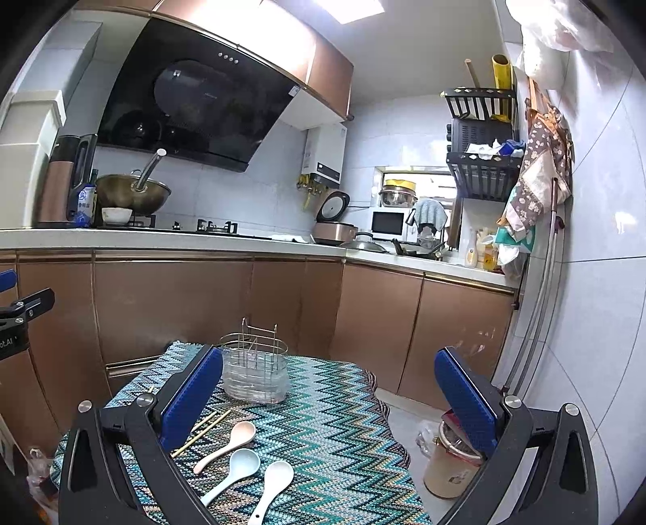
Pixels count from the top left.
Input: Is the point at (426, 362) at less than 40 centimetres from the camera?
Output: No.
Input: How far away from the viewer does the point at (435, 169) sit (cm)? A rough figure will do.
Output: 159 centimetres.
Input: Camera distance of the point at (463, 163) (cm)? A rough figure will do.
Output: 95 centimetres.
